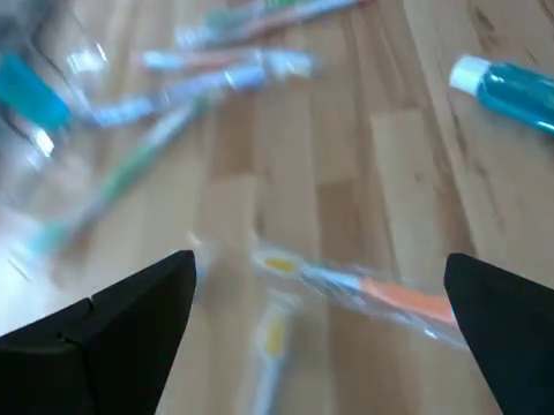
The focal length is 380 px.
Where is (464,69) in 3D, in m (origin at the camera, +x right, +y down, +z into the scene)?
(0.123, -0.091, 0.242)

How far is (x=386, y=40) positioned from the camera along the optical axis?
0.30 metres

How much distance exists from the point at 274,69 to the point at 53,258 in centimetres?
23.4

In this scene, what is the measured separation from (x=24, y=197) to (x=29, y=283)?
0.09 m

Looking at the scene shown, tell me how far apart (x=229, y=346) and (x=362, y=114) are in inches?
7.17

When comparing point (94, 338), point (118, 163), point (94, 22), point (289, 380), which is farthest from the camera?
point (94, 22)

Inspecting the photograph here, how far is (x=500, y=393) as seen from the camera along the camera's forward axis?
83mm

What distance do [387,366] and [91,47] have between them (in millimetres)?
435

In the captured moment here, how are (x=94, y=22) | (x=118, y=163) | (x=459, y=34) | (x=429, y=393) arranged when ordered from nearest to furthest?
(x=429, y=393), (x=459, y=34), (x=118, y=163), (x=94, y=22)

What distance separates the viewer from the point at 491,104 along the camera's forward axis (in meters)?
0.23

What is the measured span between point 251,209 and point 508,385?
7.80 inches

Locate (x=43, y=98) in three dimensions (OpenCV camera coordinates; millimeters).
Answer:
(-209, -97, 338)

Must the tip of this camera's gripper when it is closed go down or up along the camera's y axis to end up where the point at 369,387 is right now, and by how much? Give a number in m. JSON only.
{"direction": "down", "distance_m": 0.073}

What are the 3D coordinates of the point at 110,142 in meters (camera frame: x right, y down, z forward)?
(-0.148, -0.058, 0.337)

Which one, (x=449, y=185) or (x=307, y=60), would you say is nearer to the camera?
(x=449, y=185)

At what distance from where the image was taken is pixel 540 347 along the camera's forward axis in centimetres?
7.1

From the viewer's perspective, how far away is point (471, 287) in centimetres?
9.2

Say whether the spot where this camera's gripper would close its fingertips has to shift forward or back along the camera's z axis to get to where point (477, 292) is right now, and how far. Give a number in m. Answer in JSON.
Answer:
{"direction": "back", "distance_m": 0.020}

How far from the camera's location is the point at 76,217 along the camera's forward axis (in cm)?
29.6

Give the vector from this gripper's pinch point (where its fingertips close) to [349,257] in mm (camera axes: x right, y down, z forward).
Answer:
(30, 10, 116)

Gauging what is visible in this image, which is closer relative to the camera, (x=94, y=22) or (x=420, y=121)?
(x=420, y=121)

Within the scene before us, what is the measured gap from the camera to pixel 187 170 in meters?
0.29

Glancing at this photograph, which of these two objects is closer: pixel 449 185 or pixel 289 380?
pixel 289 380

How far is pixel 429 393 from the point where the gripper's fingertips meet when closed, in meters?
0.12

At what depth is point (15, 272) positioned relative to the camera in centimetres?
29.8

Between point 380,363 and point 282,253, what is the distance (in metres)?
0.09

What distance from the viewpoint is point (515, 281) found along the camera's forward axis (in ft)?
0.27
